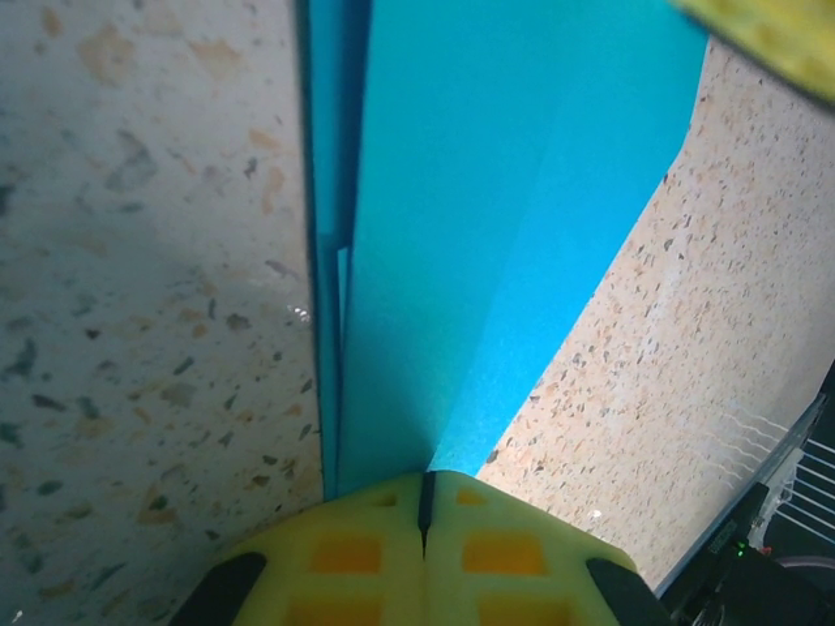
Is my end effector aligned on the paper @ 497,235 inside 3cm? Nope.
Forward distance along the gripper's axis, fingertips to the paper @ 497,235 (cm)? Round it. 1cm.
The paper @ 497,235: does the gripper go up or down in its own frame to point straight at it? Up.
